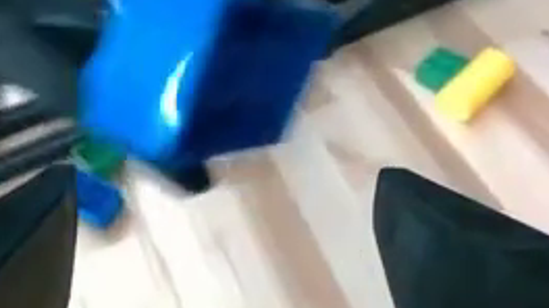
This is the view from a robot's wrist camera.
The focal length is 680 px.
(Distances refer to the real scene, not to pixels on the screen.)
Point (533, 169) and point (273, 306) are 217 millimeters apart.
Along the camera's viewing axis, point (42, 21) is 136 millimeters out.
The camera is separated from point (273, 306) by 494 millimeters.
